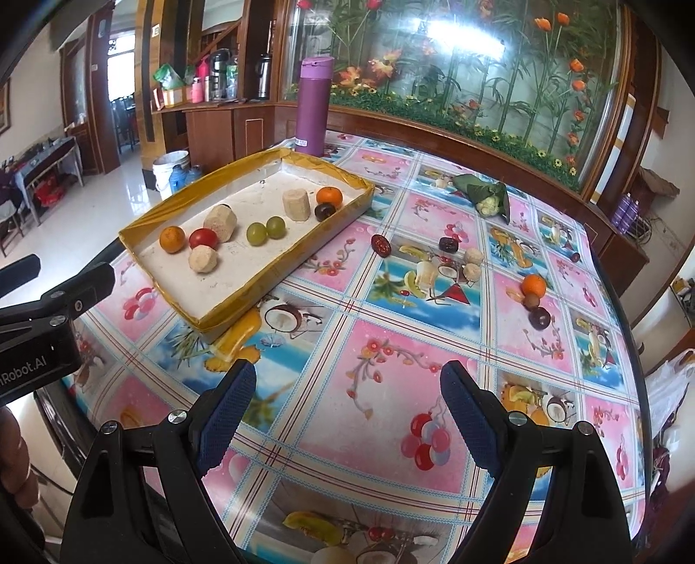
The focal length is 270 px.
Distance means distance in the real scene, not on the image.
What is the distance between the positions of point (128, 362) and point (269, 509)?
16.2 cm

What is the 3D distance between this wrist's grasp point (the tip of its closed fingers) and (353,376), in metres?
0.08

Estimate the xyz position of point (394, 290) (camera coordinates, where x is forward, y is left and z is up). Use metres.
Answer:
(0.271, -0.050, 0.000)

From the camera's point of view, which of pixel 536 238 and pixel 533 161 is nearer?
pixel 536 238

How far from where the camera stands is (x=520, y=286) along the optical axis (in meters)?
0.31

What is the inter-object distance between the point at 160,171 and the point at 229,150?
60.1 centimetres

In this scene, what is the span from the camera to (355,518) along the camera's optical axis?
0.399 ft

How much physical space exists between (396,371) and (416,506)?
0.11 meters

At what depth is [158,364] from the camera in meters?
0.17

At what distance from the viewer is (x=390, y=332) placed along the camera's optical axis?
0.769 ft

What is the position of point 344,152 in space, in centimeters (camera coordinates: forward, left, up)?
(54.2, 0.3, 30.8)

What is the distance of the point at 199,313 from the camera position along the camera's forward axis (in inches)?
8.57

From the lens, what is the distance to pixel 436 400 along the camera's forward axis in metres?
0.19

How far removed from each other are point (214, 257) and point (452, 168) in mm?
533

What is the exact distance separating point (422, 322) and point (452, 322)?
34mm

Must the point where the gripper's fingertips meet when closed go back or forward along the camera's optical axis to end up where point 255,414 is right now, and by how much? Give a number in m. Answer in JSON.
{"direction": "forward", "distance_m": 0.036}

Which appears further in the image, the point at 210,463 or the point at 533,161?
the point at 533,161

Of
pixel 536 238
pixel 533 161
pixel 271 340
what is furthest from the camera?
pixel 533 161

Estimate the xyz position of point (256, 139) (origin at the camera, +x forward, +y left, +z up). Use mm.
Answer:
(1314, 516, 871)

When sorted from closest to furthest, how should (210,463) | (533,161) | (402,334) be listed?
(210,463)
(402,334)
(533,161)

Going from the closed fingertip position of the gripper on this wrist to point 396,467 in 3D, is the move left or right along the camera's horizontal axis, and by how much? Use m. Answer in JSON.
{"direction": "right", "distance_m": 0.034}

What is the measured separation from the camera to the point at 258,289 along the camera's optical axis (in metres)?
0.22

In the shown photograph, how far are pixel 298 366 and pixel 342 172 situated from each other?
28.7cm

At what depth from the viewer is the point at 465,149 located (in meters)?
1.06

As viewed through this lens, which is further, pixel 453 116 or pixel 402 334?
pixel 453 116

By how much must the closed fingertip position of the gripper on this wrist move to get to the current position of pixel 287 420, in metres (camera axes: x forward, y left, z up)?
(0.038, 0.041, -0.055)

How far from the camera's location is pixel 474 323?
0.25m
